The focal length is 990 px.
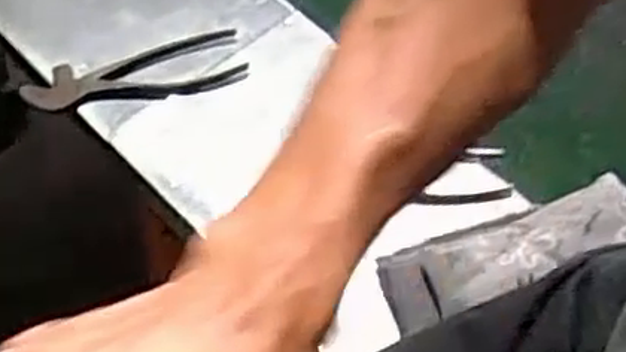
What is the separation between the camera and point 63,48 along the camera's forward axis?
899 millimetres

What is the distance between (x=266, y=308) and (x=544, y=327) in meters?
0.298

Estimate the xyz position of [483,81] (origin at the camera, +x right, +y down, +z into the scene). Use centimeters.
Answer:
(6.9, -3.8, 40.6)

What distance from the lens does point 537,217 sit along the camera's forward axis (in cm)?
77.6

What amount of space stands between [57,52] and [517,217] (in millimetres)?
432

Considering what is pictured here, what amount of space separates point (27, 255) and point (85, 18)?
578 mm

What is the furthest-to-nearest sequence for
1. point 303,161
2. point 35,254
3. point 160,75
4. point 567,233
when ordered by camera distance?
point 35,254 → point 160,75 → point 567,233 → point 303,161

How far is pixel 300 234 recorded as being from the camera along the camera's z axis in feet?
1.156

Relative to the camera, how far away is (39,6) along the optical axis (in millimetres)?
928

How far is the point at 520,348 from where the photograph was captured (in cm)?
58.6

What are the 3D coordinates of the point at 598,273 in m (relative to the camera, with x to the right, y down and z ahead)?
(0.166, 0.057, 0.593)

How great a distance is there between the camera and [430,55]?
404mm

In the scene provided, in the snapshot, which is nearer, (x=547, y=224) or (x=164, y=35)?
(x=547, y=224)

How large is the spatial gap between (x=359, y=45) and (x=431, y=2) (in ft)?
0.120

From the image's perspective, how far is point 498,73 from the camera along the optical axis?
0.408 m

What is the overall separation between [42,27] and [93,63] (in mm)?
73

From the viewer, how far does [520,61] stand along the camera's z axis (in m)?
0.413

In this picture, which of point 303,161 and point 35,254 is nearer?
point 303,161

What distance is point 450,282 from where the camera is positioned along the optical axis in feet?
2.390

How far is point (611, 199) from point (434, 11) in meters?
0.403

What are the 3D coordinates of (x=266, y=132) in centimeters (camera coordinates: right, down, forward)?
(-4.1, -3.8, 85.8)

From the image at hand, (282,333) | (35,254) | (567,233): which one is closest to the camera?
(282,333)

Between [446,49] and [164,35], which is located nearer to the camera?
[446,49]
